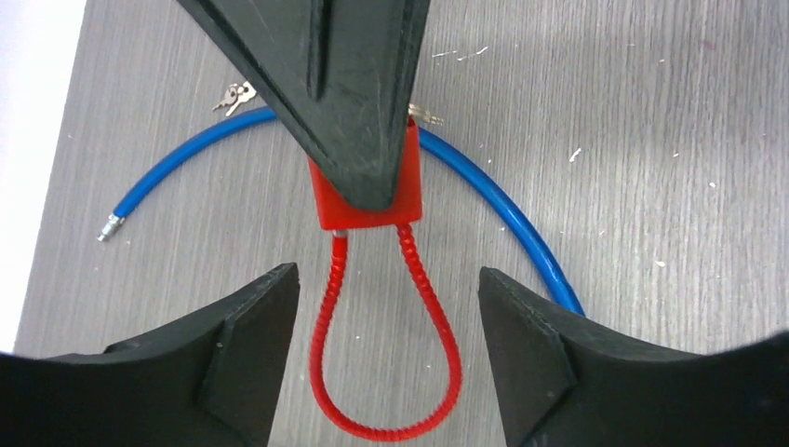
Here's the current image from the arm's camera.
If the image is split into two equal columns numbered 0 and 1 from the right, which holds the silver key near x=231, y=93, column 1 or column 0?
column 1
Measuring the gap starting at the gripper and ending at the silver key near x=231, y=93, which direction would the ruler point, from the camera's view, left or right?
left
